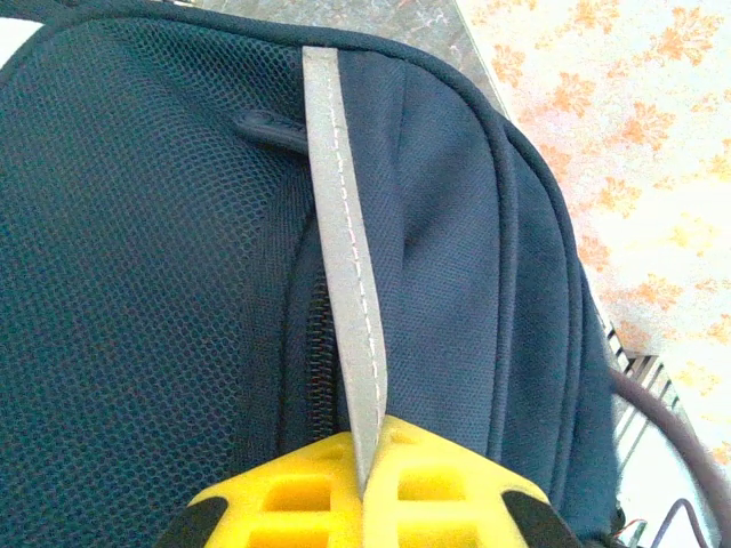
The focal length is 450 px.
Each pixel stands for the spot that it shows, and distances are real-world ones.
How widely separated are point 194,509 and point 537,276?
0.12 metres

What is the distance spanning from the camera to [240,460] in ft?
0.31

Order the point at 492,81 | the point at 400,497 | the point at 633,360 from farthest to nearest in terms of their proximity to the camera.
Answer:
the point at 633,360 > the point at 492,81 > the point at 400,497

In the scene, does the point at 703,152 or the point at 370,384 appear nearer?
the point at 370,384

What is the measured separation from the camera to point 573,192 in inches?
23.71

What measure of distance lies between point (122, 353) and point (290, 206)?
50mm

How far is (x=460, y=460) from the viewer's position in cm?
7.2

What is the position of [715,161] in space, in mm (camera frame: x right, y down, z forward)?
(378, -121, 472)

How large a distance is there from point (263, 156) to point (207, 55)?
0.104 ft

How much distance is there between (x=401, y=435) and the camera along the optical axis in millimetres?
83

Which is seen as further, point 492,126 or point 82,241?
point 492,126

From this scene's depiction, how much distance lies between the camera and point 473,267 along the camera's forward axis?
4.81 inches

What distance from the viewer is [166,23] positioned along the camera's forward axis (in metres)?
0.12

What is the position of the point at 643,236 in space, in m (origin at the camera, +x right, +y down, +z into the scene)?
(0.360, -0.048, 0.565)

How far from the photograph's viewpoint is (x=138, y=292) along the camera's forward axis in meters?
0.10

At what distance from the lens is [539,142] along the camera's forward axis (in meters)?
0.60

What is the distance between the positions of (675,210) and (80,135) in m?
0.61
